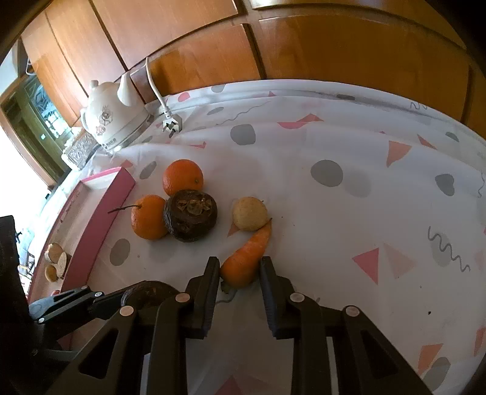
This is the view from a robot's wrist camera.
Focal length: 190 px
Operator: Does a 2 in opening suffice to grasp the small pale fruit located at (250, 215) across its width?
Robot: yep
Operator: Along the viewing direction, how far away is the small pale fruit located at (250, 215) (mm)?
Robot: approximately 129 mm
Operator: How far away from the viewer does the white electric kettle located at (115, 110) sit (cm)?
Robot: approximately 29 cm
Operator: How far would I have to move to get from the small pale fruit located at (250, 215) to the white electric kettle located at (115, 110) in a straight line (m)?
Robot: approximately 0.38 m
